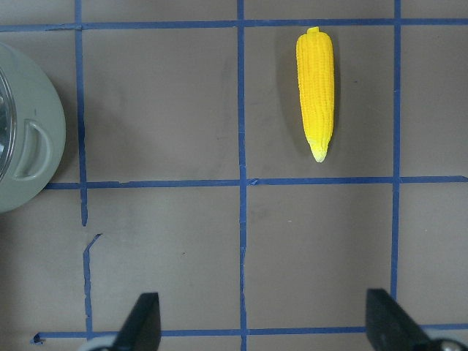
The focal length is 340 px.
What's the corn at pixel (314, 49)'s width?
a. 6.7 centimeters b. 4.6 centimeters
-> b
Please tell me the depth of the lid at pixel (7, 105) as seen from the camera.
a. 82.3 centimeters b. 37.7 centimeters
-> b
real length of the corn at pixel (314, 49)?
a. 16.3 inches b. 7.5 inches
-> b
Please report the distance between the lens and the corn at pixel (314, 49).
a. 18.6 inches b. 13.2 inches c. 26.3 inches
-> a
